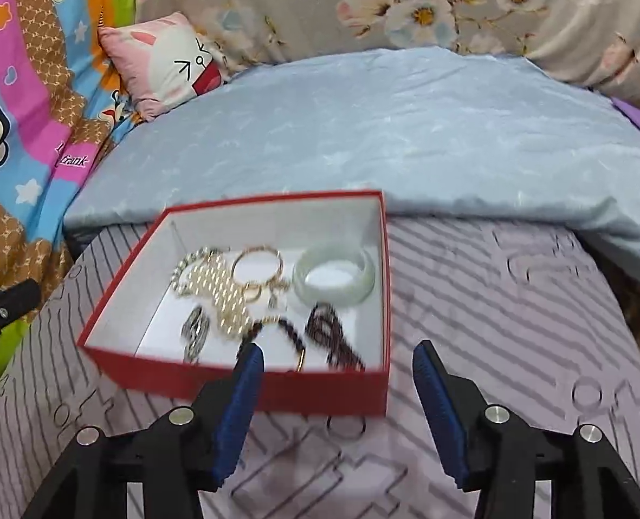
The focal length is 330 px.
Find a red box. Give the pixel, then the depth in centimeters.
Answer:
[320, 393], 18.5 centimeters

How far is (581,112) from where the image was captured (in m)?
0.558

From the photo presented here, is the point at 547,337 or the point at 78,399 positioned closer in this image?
the point at 547,337

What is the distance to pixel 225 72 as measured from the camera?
1018mm

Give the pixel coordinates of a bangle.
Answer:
(335, 275)

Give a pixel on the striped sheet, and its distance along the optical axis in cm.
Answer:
(499, 337), 22.9 cm

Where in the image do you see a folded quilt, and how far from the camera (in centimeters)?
[418, 143], 43.6 centimeters

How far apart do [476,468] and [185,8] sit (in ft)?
4.318

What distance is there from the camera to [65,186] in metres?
0.497

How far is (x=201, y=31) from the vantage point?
3.013 feet

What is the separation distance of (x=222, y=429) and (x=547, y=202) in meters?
0.381

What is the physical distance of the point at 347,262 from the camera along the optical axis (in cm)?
32.2

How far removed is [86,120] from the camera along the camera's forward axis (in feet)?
2.094

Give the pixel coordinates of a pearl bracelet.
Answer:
(220, 291)

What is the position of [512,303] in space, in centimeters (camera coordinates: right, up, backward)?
(16.2, -3.7, -24.9)

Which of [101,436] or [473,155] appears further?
[473,155]

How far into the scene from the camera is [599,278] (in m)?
0.253

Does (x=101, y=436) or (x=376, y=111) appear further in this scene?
(x=376, y=111)

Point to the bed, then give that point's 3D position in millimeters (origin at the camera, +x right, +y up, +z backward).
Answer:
[472, 337], at (117, -60, -235)

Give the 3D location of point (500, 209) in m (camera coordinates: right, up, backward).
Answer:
(0.196, 0.056, -0.326)

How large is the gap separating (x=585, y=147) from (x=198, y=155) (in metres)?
0.650

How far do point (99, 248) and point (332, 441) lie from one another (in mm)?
428

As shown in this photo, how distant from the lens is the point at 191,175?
46.3cm
